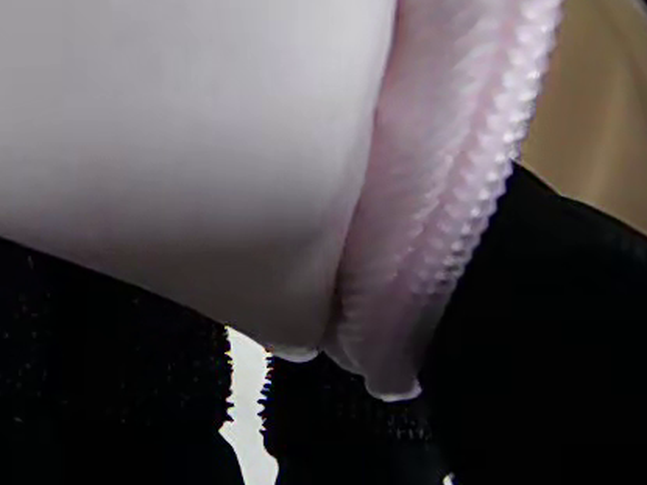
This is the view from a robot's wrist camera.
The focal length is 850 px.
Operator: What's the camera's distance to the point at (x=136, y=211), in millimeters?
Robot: About 75 millimeters.
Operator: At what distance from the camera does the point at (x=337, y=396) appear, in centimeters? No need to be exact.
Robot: 11 centimeters, roughly.
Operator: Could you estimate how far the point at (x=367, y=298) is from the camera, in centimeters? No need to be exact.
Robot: Depth: 8 centimeters.
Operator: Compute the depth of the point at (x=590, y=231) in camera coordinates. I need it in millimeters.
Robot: I'd estimate 76 millimeters.
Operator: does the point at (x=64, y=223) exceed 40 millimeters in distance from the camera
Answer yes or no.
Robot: Yes.
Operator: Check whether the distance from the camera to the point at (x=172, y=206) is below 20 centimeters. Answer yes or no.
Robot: Yes.
